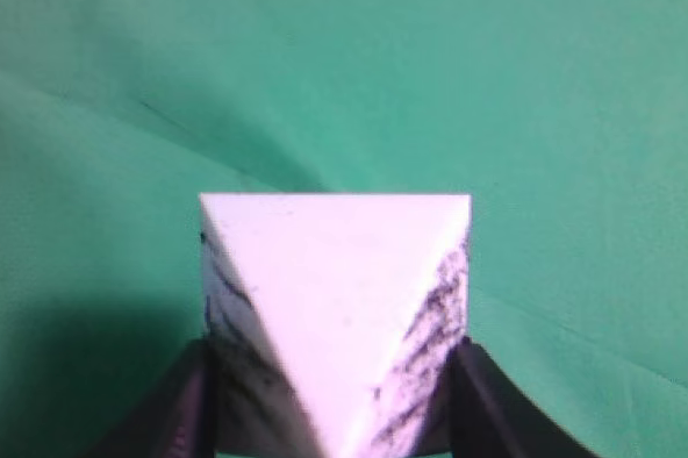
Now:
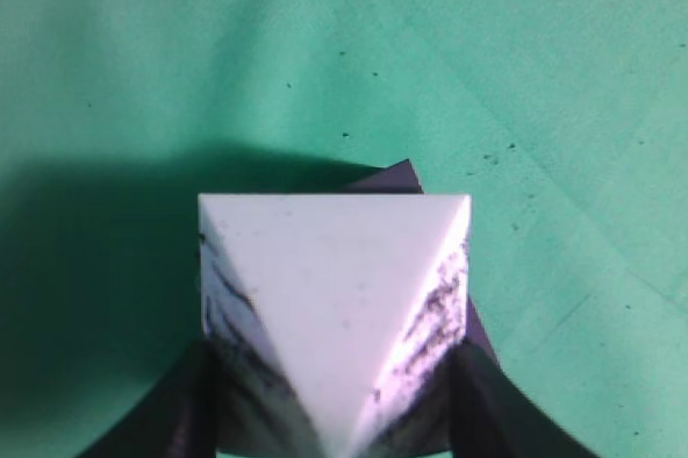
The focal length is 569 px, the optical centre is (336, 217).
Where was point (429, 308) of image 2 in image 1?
moved
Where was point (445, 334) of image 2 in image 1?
moved
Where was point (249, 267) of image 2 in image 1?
moved
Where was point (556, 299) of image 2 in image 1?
[40, 147]
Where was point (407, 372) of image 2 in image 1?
moved
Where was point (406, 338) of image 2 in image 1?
moved
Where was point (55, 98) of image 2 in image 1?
out of view
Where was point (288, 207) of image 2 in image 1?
moved
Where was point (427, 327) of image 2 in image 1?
moved
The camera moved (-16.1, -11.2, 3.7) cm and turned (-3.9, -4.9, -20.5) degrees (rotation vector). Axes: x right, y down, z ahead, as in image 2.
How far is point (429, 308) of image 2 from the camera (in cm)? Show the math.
Match in image 1: it moved, so can't triangulate
Depth by eye ≈ 10.5 cm
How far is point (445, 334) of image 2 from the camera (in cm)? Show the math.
Match in image 1: it moved, so can't triangulate
Depth by eye ≈ 10.9 cm
